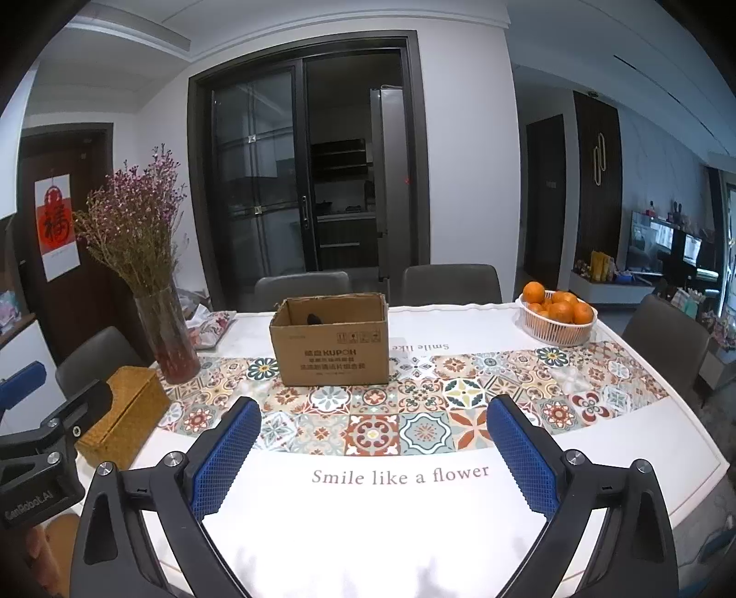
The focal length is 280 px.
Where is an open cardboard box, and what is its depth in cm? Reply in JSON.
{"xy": [331, 354], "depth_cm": 54.9}
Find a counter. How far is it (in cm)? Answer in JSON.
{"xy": [368, 528], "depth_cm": 30.3}
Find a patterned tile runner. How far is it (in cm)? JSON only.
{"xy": [414, 414], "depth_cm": 50.1}
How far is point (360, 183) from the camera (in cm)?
356.6
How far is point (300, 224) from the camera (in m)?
1.70
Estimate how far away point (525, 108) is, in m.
2.62
